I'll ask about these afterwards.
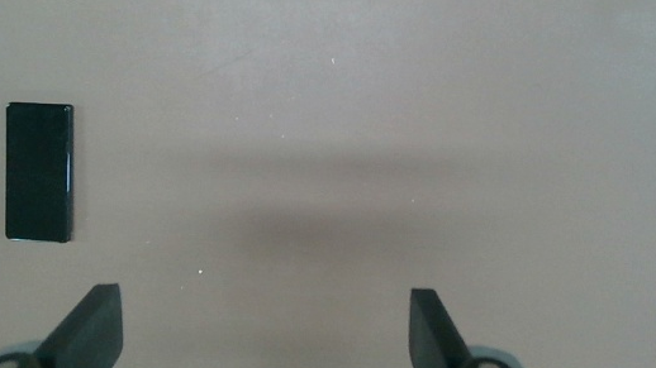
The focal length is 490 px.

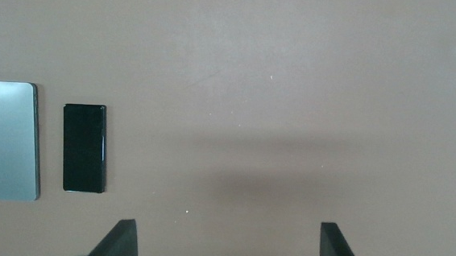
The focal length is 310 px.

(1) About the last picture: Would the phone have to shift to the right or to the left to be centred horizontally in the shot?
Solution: right
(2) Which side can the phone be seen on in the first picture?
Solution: left
